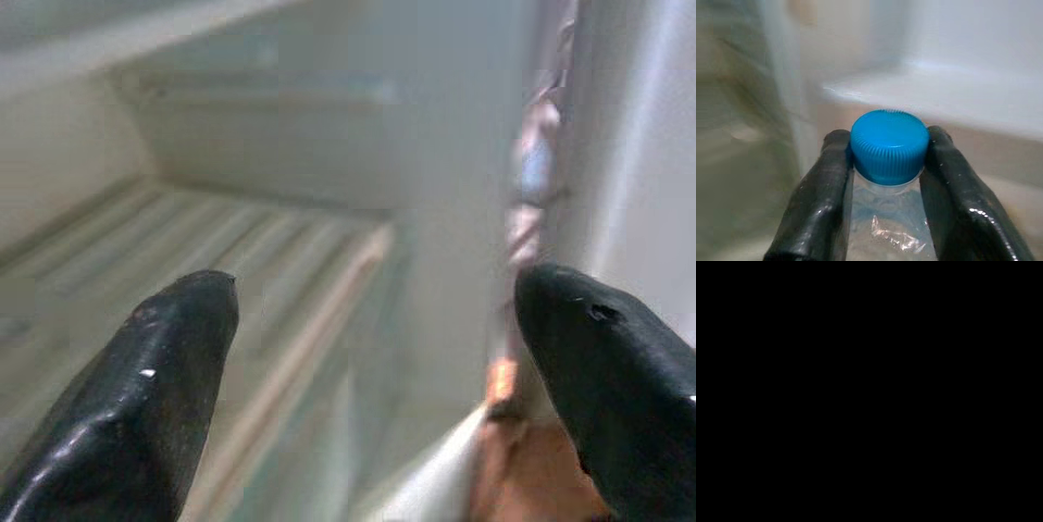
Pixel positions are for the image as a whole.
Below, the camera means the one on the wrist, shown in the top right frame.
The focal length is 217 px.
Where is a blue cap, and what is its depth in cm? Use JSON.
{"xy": [889, 145], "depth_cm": 7.5}
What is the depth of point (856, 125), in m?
0.087
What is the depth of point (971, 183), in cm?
6.2
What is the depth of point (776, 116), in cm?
40.0
